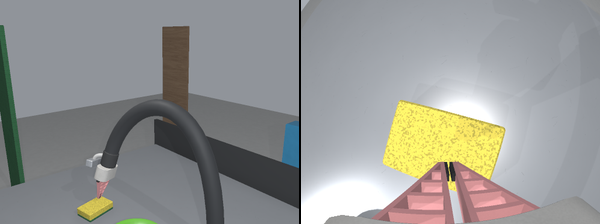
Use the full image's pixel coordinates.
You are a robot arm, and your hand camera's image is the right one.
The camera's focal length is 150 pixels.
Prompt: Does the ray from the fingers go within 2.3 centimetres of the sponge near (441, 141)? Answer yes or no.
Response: Yes

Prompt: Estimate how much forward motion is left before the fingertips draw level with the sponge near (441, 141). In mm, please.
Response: 27 millimetres

